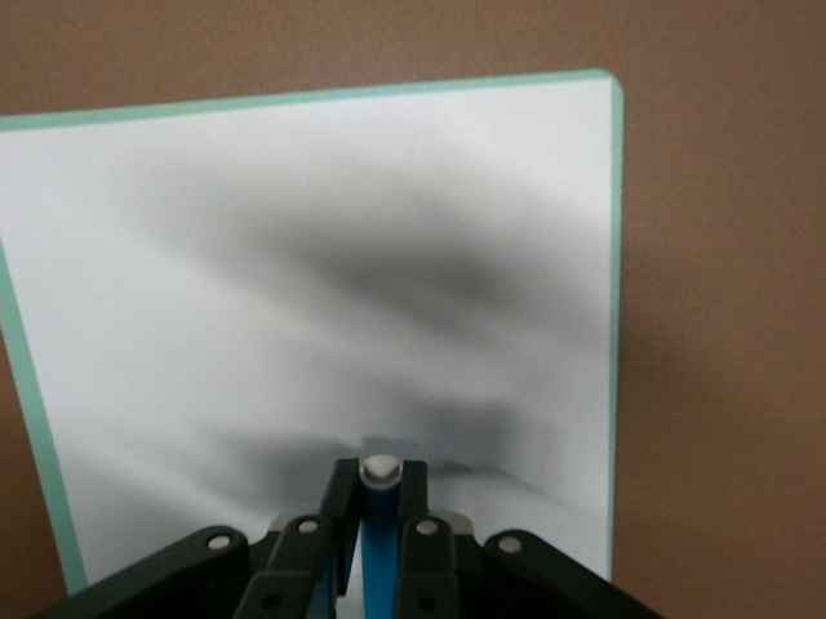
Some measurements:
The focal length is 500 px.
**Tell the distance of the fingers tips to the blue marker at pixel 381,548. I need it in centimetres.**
1.8 centimetres

